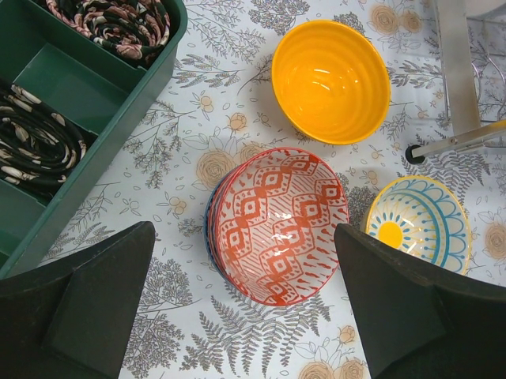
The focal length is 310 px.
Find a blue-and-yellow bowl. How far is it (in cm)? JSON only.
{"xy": [419, 225], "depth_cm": 34.2}
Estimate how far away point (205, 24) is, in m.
0.325
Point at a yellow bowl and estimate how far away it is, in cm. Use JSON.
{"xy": [331, 79], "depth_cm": 33.3}
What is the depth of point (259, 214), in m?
0.272
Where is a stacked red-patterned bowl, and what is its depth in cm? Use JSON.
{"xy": [277, 225], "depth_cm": 27.8}
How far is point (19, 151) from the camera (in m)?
0.235
